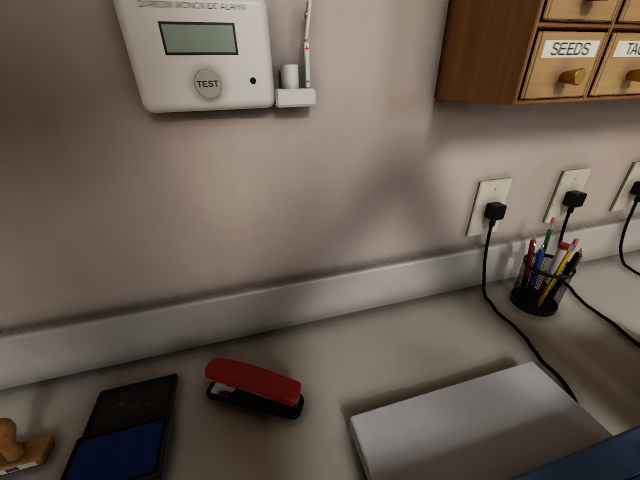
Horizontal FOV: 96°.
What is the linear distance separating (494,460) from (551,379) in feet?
0.55

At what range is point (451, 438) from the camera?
353mm

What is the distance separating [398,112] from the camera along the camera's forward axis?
43.9cm

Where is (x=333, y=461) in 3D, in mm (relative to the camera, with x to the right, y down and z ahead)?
(17, 275, 359)

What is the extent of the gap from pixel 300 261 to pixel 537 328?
1.505 feet

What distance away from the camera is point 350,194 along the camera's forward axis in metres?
0.48

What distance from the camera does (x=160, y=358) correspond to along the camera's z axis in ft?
1.64

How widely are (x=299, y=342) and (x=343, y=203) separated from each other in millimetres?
261

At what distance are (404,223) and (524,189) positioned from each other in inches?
10.52

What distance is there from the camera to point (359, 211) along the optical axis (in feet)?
1.65

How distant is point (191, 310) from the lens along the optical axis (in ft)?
1.57

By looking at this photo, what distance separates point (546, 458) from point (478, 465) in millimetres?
81

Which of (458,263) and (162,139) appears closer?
(162,139)

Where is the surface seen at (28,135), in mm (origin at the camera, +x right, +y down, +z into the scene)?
(-336, -120, 333)

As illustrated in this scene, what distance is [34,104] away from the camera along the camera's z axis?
32.2 centimetres

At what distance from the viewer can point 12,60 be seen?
11.87 inches

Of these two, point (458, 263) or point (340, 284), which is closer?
point (340, 284)

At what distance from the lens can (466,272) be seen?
0.62 m

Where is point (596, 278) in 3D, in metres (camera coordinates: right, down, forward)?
(0.637, 0.089, 0.667)

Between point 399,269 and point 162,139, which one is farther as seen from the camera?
point 399,269

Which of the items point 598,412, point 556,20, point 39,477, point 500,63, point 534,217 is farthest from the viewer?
point 534,217

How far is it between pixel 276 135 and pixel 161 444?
0.43m

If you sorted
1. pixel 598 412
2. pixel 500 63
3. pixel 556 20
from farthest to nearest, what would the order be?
pixel 598 412
pixel 500 63
pixel 556 20
